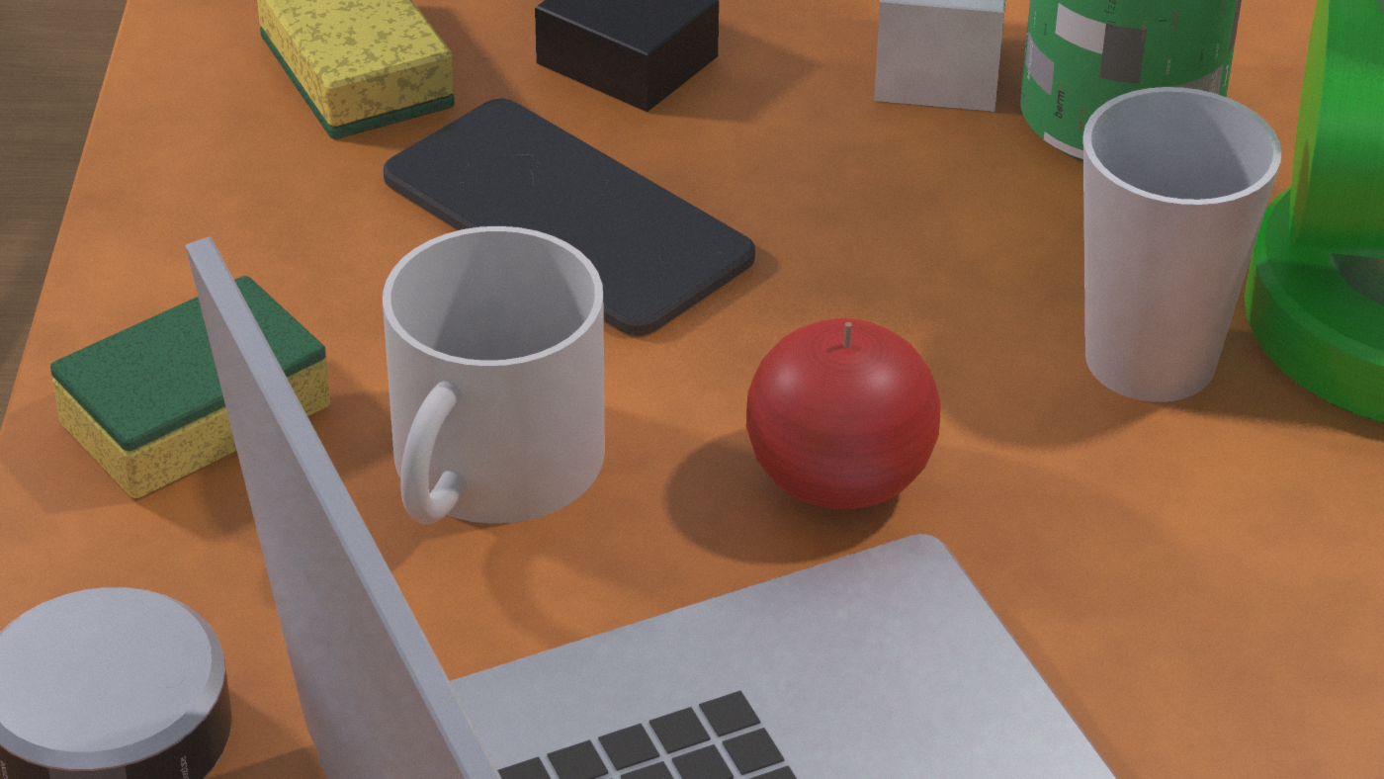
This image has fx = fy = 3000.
* **farthest of point (x=15, y=353) and the sponge near (x=360, y=60):** point (x=15, y=353)
* **closer: point (x=927, y=2) or the mug near (x=494, y=409):** the mug near (x=494, y=409)
* **distance from camera to point (x=572, y=659):** 106 centimeters
* **farther item, point (x=832, y=419) vs the phone near (x=573, y=205):** the phone near (x=573, y=205)
* **lens-to-point (x=179, y=140) distance:** 131 centimeters
